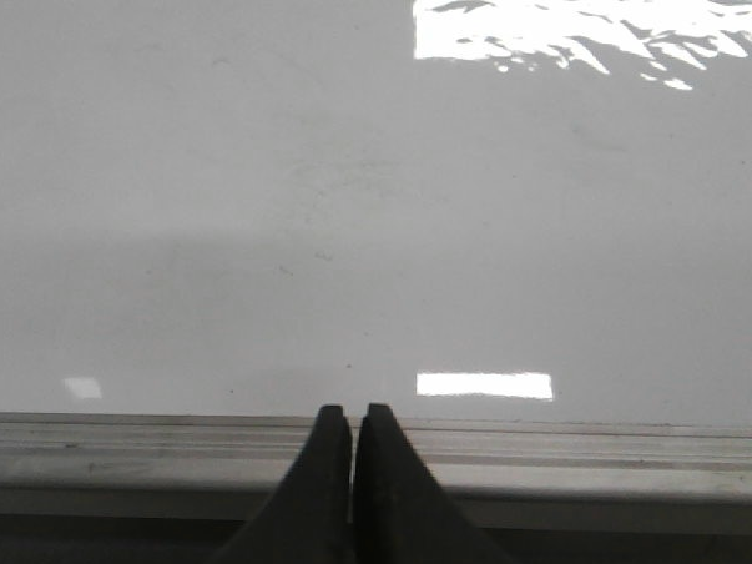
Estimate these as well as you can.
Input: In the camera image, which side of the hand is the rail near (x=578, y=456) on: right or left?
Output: right
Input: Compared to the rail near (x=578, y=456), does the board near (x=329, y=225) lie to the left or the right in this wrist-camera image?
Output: left
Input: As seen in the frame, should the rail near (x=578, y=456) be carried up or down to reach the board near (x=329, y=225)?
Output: up
